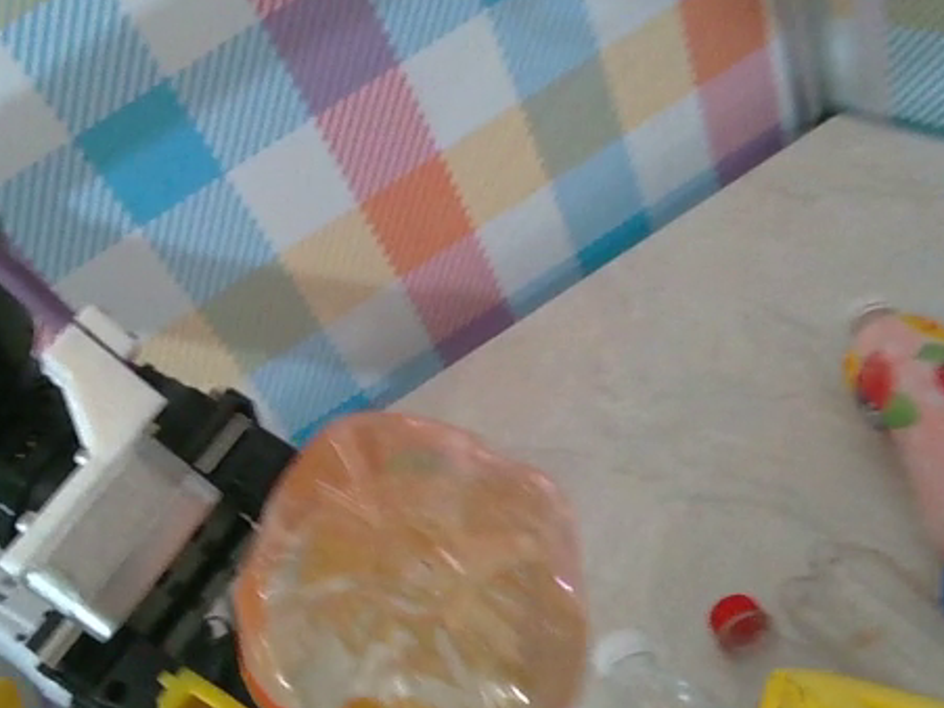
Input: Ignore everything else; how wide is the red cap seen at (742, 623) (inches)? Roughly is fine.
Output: 1
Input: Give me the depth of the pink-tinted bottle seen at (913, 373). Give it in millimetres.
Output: 474
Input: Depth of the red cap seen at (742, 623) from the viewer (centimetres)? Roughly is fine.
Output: 45
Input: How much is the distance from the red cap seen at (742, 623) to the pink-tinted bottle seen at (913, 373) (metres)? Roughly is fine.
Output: 0.18
